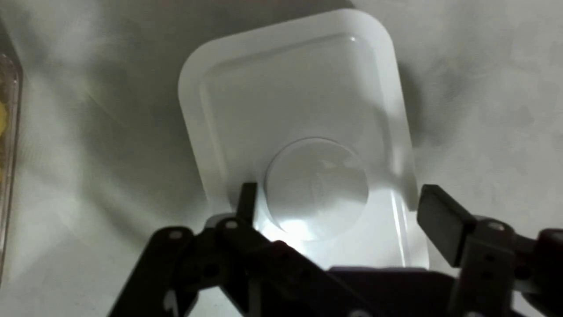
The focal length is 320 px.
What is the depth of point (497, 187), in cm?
20.9
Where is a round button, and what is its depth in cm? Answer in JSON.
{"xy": [317, 192], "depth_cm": 16.2}
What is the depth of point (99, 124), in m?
0.176
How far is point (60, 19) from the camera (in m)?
0.161
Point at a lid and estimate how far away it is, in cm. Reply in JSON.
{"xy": [292, 104], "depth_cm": 15.4}
